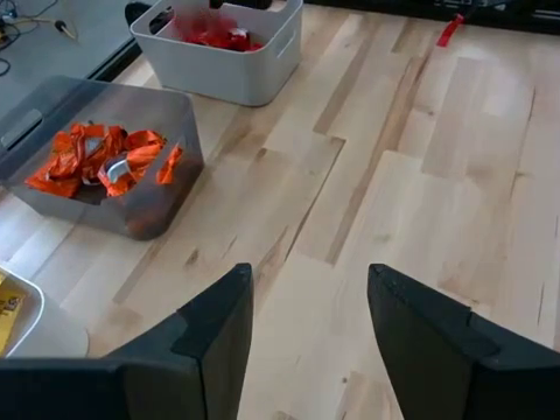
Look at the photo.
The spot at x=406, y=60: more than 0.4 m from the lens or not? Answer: yes
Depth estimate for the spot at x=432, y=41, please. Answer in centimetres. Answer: 53.0 cm
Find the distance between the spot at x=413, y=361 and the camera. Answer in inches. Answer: 3.1 in
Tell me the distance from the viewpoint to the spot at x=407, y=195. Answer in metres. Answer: 0.380 m
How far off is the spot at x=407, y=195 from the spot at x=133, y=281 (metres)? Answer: 0.279 m
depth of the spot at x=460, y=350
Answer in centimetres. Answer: 6.1 cm
